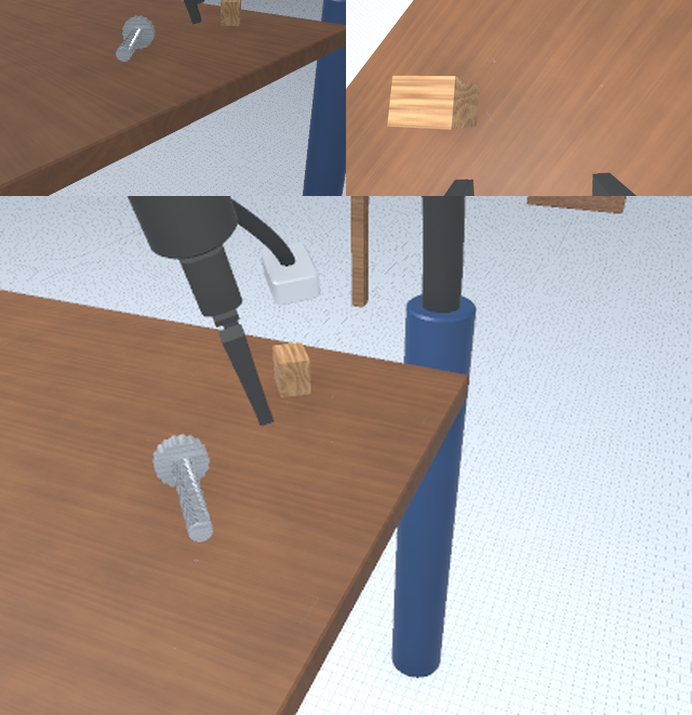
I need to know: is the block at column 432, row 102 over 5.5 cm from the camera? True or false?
True.

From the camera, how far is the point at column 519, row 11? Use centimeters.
Approximately 15.6 cm.

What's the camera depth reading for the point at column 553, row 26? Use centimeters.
About 15.1 cm.

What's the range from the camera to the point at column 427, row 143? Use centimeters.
15.7 cm or so.

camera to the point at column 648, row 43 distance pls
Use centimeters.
The camera is 13.8 cm from the point at column 648, row 43.

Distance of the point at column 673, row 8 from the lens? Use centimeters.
Estimated at 13.8 cm.

